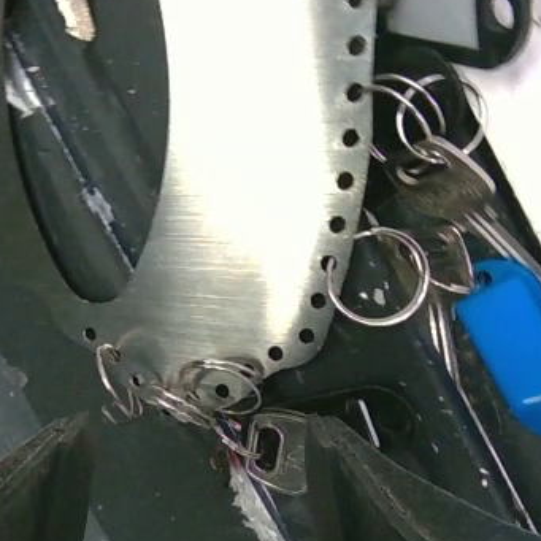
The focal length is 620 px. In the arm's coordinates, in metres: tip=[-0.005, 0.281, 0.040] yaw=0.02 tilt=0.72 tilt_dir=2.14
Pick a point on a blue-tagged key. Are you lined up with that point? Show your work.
Blue-tagged key: pixel (510, 318)
Going straight down, the gripper lands at: (237, 399)
Gap right in the image ≈ 0.067 m
Gap up in the image ≈ 0.026 m
Image right, in the arm's axes = (cos(yaw), sin(yaw)) = (cos(0.02), sin(0.02)) = (1.000, 0.020)
Image up, in the arm's axes = (-sin(yaw), cos(yaw)) = (-0.020, 1.000)
Move = gap right × image right + gap up × image up = 0.067 × (1.000, 0.020) + 0.026 × (-0.020, 1.000) = (0.066, 0.027) m
New position = tip + move = (-0.005, 0.281) + (0.066, 0.027) = (0.061, 0.308) m
Length of the move = √(0.066² + 0.027²) = 0.071 m
Lined up (within 0.02 m)? 0.071 ≥ 0.02, so no
